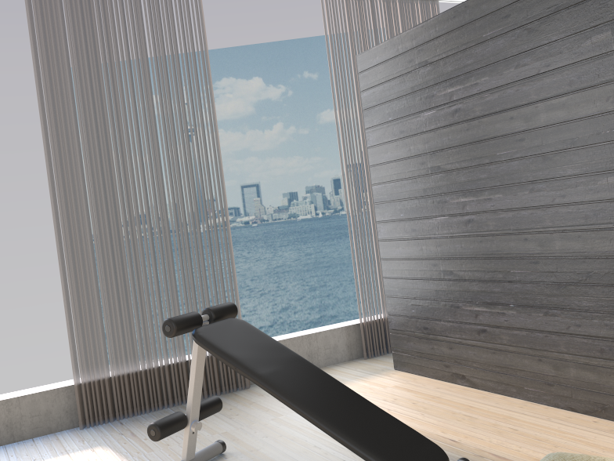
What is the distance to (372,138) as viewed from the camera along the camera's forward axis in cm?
462

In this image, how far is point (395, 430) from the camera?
2.73m

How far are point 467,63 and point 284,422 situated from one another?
7.19 ft

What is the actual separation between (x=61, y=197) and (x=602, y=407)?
3.22 meters

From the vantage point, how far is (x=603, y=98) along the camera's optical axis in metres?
2.99

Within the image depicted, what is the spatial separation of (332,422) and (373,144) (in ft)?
7.86

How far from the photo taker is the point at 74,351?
13.9ft

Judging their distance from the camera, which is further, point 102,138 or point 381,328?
point 381,328

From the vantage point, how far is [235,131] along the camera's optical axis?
34.0 meters

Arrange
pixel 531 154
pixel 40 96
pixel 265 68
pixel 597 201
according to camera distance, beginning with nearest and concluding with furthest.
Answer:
pixel 597 201, pixel 531 154, pixel 40 96, pixel 265 68

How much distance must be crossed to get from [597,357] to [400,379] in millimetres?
1485

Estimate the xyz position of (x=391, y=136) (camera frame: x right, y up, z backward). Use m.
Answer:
(0.54, 0.60, -4.43)

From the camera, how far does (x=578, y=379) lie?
3.30m

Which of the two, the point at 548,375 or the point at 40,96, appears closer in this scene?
the point at 548,375

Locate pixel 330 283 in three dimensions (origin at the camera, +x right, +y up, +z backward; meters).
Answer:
(1.13, -2.59, -33.98)

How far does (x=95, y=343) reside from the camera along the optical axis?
4.27 metres

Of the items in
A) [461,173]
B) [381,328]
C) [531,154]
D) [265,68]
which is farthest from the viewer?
[265,68]

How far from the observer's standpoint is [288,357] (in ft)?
9.81

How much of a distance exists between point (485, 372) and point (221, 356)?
68.4 inches

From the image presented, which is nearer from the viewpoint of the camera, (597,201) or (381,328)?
(597,201)

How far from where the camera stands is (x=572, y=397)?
3351 millimetres

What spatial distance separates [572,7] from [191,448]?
2641 mm

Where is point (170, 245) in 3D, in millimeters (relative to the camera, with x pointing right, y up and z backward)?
(-883, -94, -4519)
